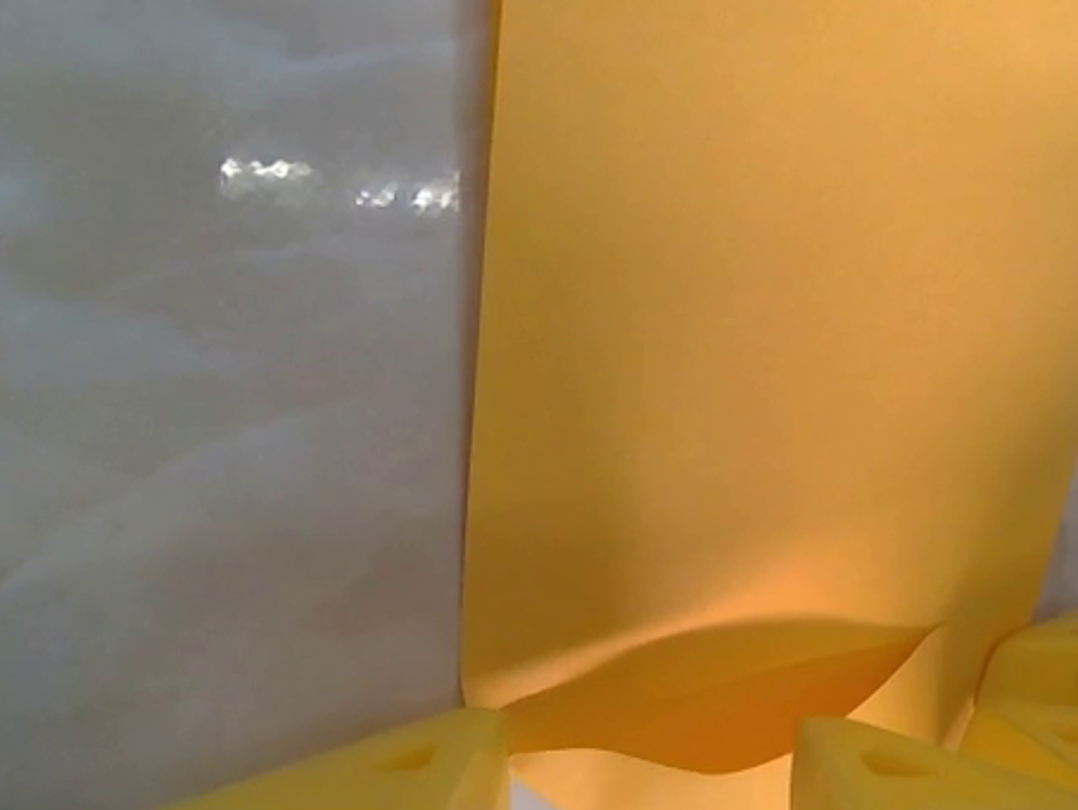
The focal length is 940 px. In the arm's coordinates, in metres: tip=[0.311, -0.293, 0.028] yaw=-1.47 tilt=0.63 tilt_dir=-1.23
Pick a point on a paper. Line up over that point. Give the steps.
Paper: pixel (827, 267)
Where the gripper would land: (585, 695)
Gap right in the picture ~ 0.032 m
Gap up in the picture ~ 0.045 m
Picture right, in the arm's axes = (cos(yaw), sin(yaw)) = (cos(-1.47), sin(-1.47)) = (0.101, -0.995)
Picture up, in the arm's axes = (-sin(yaw), cos(yaw)) = (0.995, 0.101)
Move = gap right * picture right + gap up * picture up = 0.032 * (0.101, -0.995) + 0.045 * (0.995, 0.101) = (0.048, -0.027) m
New position = tip + move = (0.311, -0.293) + (0.048, -0.027) = (0.359, -0.320) m
Distance to move = sqrt(0.048**2 + (-0.027)**2) = 0.055 m
Lined up before moving (within 0.02 m)? 0.055 >= 0.02, so no
